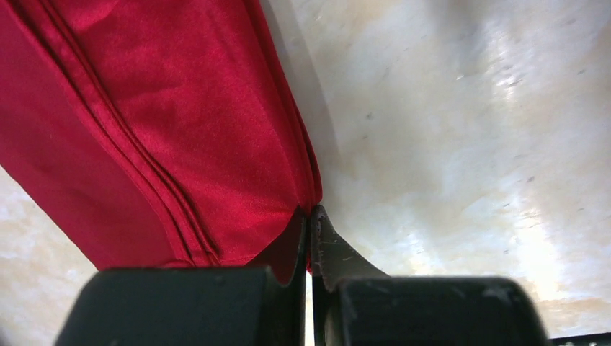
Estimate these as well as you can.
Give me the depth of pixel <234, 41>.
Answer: 11.5 cm
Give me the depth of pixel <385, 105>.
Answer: 12.0 cm
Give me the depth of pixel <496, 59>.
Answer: 10.6 cm
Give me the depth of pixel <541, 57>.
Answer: 10.4 cm
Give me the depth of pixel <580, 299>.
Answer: 15.2 cm
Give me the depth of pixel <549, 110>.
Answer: 11.2 cm
